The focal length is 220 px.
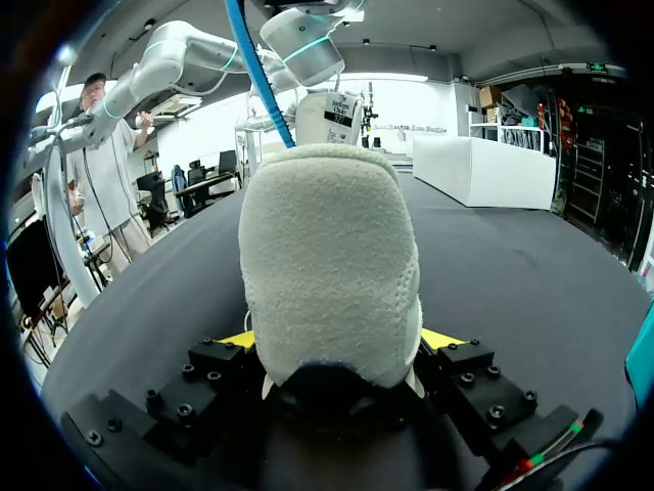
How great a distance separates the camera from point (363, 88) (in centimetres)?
127.9

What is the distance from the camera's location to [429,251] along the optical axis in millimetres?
236

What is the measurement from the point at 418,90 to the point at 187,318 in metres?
5.19

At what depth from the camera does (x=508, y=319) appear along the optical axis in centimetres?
12.9

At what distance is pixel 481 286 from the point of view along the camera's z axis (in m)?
0.17

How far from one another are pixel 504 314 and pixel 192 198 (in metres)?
3.14

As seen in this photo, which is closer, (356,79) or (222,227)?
(222,227)

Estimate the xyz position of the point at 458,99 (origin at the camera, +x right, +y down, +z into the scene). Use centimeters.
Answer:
(261.7, -342.7, 341.6)

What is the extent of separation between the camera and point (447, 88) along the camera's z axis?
11.134ft

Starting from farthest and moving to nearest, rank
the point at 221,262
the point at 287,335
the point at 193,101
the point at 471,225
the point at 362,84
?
1. the point at 193,101
2. the point at 362,84
3. the point at 471,225
4. the point at 221,262
5. the point at 287,335

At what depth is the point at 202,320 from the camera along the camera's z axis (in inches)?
6.11

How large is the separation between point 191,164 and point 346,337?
5216 mm

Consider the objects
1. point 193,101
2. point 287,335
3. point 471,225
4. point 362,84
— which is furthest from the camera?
point 193,101

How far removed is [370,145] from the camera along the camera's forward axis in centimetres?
357.0

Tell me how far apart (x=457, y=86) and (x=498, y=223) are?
532.0cm

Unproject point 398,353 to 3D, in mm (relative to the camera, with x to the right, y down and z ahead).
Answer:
(18, 33, 63)

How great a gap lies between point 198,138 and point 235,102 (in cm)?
129.2

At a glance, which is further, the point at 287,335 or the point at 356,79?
the point at 356,79

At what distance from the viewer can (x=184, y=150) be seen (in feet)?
13.01

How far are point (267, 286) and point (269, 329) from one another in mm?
14

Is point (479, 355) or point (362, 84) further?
point (362, 84)

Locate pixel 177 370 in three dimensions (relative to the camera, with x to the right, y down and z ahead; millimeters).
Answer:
(-123, 89, 105)

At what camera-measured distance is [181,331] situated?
141 millimetres
